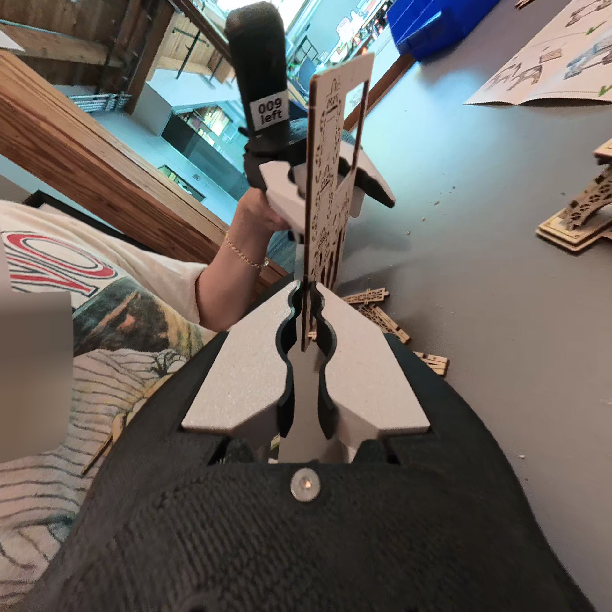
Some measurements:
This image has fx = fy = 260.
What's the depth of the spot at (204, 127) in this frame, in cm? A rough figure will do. 498 centimetres
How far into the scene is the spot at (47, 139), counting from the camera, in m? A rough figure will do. 0.64 metres
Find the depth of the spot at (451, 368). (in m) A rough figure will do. 0.13 metres
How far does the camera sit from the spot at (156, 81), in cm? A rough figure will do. 428 centimetres
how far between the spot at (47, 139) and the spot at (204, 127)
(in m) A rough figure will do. 5.47 metres
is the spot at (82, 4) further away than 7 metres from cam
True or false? false
